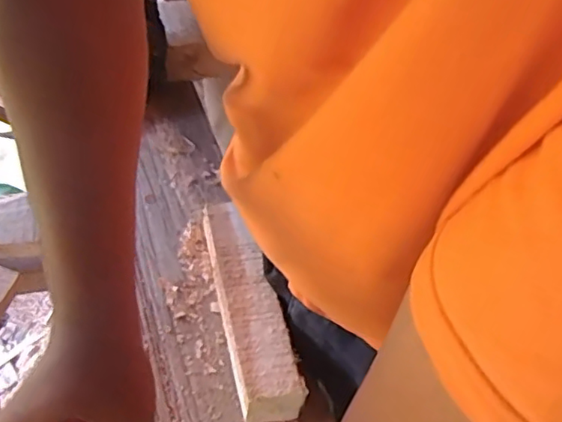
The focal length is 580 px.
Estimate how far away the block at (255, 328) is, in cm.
54.5
